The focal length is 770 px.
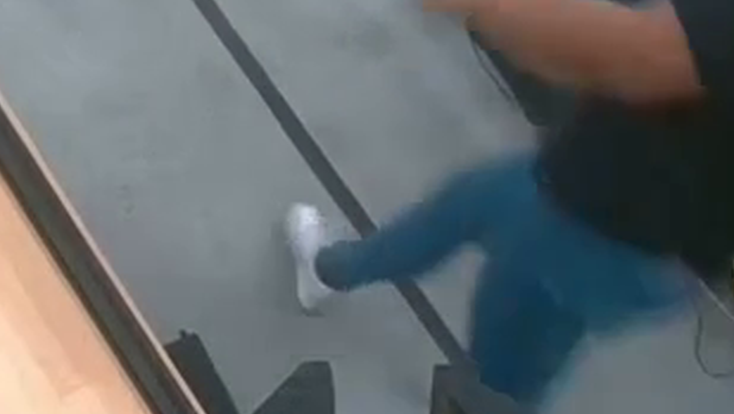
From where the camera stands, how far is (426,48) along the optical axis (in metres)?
2.826

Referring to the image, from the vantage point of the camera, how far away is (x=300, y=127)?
2.185 m

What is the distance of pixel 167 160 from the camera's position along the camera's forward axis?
1828 millimetres

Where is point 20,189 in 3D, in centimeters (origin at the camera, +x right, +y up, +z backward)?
(-25.9, 1.3, -55.9)

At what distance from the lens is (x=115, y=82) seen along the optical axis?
1864 mm

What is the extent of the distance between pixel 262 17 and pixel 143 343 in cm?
193.3

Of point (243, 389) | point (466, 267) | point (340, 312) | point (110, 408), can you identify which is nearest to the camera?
point (110, 408)

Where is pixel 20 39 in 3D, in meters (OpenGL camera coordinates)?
(-0.802, 0.385, -1.761)

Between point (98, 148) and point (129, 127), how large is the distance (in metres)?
0.111

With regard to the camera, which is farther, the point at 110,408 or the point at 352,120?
the point at 352,120

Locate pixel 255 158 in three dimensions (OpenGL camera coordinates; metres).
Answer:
(-0.294, 0.123, -2.010)

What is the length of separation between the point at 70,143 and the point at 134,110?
21.3cm

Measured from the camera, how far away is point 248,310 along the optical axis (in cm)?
173.7

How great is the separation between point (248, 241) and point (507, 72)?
1537 mm

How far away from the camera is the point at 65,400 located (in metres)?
0.497

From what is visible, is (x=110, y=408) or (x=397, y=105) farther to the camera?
(x=397, y=105)

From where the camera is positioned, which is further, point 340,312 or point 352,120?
point 352,120

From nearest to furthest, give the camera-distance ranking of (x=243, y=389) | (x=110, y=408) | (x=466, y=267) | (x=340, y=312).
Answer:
(x=110, y=408) < (x=243, y=389) < (x=340, y=312) < (x=466, y=267)

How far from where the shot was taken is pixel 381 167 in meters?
2.306

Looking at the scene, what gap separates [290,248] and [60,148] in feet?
1.938

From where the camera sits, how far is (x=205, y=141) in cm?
193.6

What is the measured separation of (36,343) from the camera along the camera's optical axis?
506 millimetres

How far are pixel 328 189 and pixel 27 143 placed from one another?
155.4cm
